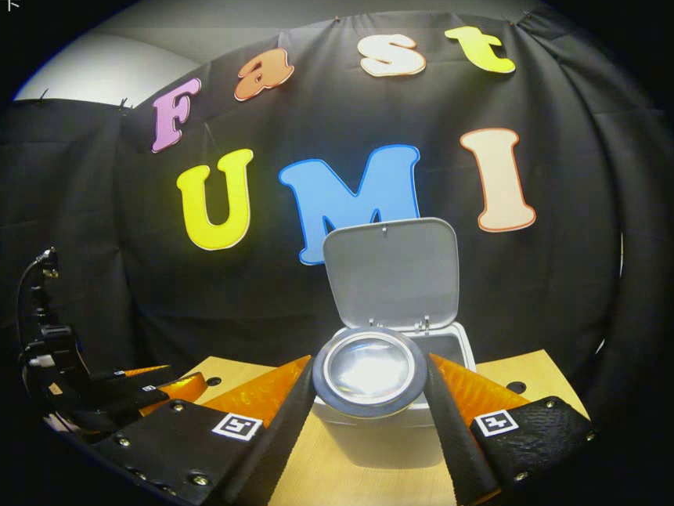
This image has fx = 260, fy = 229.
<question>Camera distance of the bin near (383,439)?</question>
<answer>22.8 centimetres.</answer>
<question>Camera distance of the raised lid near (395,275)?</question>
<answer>35.3 centimetres.</answer>
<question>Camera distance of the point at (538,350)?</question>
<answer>52.8 centimetres.</answer>
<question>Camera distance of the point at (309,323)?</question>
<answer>69.7 centimetres.</answer>
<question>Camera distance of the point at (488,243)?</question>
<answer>55.1 centimetres.</answer>
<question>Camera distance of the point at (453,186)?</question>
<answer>54.5 centimetres.</answer>
